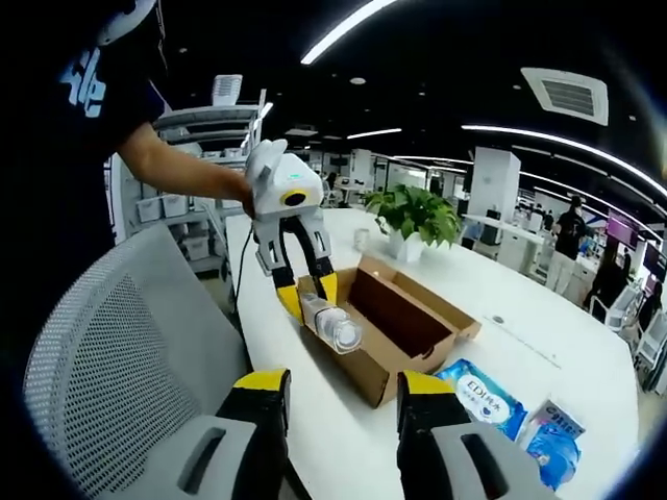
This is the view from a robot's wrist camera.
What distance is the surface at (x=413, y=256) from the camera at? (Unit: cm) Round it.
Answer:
85 centimeters
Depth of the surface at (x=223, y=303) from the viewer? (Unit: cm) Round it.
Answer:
173 centimeters
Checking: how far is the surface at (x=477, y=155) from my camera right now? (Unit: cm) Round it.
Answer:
425 centimeters
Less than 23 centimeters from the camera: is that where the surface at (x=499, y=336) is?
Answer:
No
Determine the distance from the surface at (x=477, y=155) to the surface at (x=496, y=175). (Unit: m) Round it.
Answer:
0.75 meters
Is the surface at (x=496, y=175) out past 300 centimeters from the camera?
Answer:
Yes
